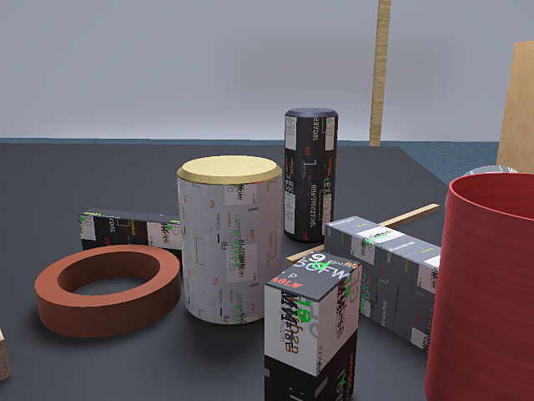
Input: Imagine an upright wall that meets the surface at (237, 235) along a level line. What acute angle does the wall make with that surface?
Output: 0 deg
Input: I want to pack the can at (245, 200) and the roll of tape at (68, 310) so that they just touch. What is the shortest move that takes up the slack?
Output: 6 millimetres
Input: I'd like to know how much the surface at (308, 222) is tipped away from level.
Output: 90 deg
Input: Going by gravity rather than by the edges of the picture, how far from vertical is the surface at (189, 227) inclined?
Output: 0 deg
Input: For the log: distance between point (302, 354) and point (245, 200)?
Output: 112 millimetres
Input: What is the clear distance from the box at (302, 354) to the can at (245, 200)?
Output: 61 millimetres
